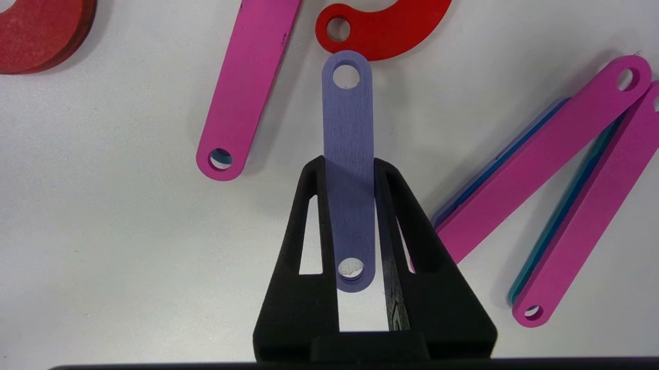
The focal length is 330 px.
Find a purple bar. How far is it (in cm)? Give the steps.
Pixel: (348, 169)
Opposite edges: (346, 51), (351, 292)
Size in the image = sqrt((351 - 346)**2 + (292 - 51)**2) = 241 px
Real size ~ 9.0 cm
Distance = focal length * real size / size in the image = 330 * 9.0 / 241 = 12.3 cm
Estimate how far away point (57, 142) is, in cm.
13.9
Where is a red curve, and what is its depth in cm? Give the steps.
Pixel: (391, 28)
Opposite edges: (315, 34), (435, 27)
Size in the image = sqrt((435 - 315)**2 + (34 - 27)**2) = 120 px
Real size ~ 4.7 cm
Distance = focal length * real size / size in the image = 330 * 4.7 / 120 = 12.9 cm
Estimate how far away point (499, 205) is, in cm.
14.9
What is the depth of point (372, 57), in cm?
13.3
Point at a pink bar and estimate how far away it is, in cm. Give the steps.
Pixel: (247, 88)
Opposite edges: (219, 76), (269, 94)
Size in the image = sqrt((269 - 219)**2 + (94 - 76)**2) = 53 px
Real size ~ 2.0 cm
Distance = focal length * real size / size in the image = 330 * 2.0 / 53 = 12.5 cm
